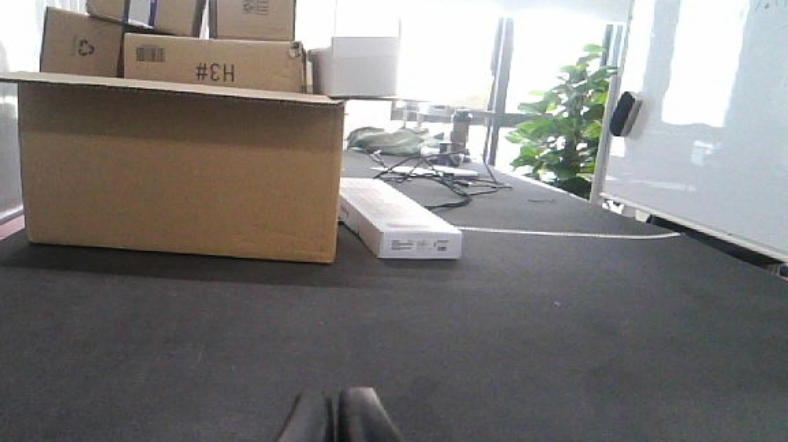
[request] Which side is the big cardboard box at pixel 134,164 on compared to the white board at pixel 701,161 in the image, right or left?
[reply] Left
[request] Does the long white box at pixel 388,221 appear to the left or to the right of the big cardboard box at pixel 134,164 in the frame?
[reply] Right
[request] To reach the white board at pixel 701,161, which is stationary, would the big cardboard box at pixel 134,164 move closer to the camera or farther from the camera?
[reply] Farther
